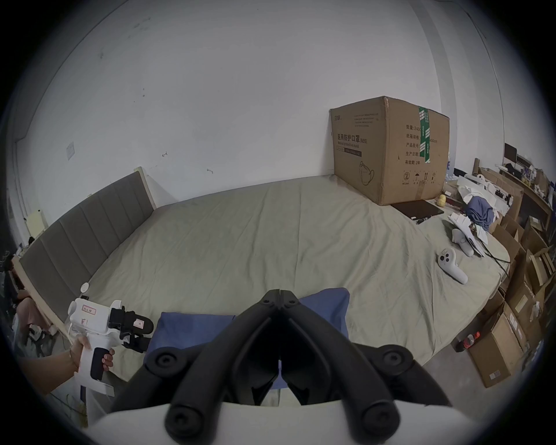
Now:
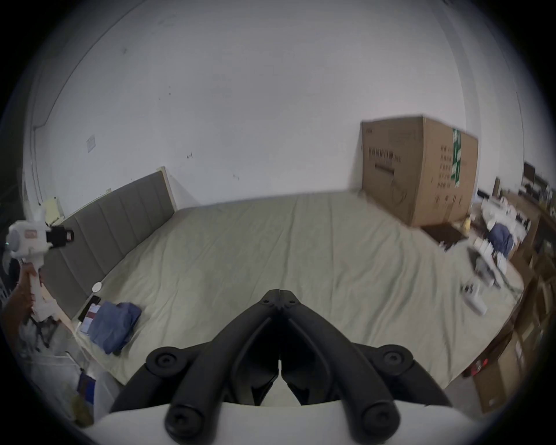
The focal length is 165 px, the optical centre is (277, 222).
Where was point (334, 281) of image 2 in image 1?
[299, 257]
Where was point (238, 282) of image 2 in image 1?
[209, 264]
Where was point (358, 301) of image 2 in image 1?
[322, 273]
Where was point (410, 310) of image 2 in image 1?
[378, 280]
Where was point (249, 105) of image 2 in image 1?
[219, 100]
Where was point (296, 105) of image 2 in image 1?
[264, 98]
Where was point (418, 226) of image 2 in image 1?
[388, 203]
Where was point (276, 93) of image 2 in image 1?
[244, 87]
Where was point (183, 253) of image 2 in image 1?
[160, 245]
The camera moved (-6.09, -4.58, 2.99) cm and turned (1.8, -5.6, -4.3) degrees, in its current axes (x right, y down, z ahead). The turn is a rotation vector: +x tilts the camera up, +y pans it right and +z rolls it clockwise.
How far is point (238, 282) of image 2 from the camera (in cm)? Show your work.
Match in image 1: (209, 264)
Lens distortion: too large to triangulate
Estimated depth ≈ 47.1 cm
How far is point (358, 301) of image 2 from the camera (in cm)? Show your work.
Match in image 1: (322, 273)
Lens distortion: too large to triangulate
Estimated depth ≈ 35.6 cm
